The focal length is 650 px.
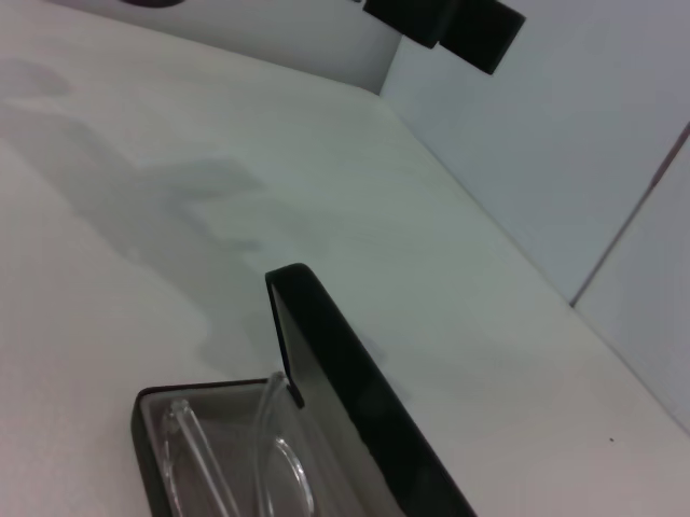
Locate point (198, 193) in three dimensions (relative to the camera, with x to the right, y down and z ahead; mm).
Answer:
(-99, -44, 424)

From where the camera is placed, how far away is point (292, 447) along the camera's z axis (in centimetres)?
27.0

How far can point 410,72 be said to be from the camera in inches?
27.19

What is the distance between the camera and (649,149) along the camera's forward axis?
1.431 feet

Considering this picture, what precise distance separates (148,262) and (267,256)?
7.5 cm

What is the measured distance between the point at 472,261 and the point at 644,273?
0.392 feet

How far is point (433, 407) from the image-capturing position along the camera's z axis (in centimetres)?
34.4

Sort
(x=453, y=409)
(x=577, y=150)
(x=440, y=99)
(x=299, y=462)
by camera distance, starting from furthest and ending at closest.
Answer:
(x=440, y=99) → (x=577, y=150) → (x=453, y=409) → (x=299, y=462)

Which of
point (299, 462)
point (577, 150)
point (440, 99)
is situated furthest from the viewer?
point (440, 99)

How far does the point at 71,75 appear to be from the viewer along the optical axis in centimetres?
48.2

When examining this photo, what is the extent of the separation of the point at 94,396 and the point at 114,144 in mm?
213

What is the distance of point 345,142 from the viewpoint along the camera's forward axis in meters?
0.601

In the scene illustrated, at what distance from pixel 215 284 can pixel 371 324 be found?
0.094m

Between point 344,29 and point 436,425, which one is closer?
point 436,425

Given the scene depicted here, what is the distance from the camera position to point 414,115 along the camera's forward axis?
67.7 cm

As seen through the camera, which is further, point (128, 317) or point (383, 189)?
point (383, 189)

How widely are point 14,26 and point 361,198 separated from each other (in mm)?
301

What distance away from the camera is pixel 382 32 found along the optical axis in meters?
0.716

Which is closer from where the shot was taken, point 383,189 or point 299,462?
point 299,462

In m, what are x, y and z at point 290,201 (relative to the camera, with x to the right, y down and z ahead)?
(-0.044, -0.042, 0.467)

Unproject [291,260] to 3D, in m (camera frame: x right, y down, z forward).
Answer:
(-0.038, 0.000, 0.406)

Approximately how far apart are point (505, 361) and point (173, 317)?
202 millimetres

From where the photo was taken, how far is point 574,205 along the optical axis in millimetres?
487
